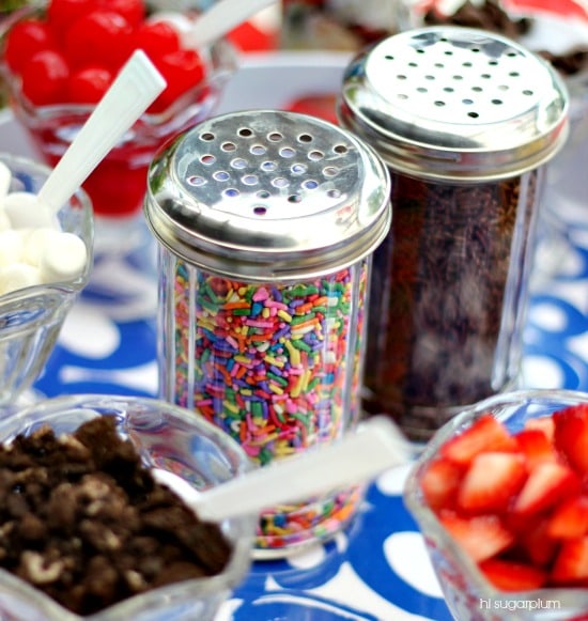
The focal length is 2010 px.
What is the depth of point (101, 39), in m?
0.72
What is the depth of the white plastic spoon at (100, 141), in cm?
61.1
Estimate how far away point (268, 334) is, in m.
0.60
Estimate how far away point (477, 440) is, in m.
0.58
